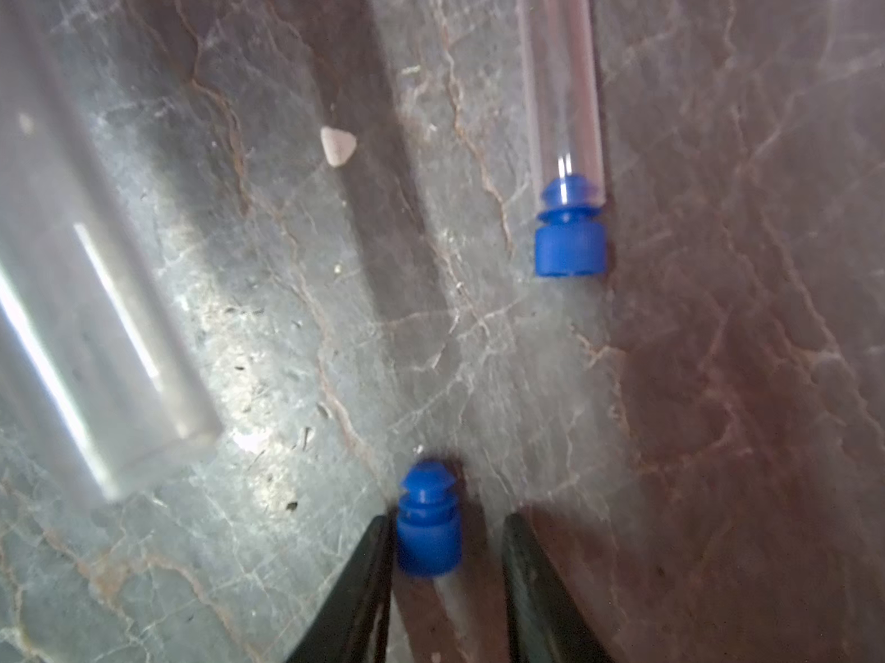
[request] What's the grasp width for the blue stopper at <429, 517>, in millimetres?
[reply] 15 mm.
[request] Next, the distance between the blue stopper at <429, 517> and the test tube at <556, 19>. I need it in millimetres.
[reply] 115 mm.
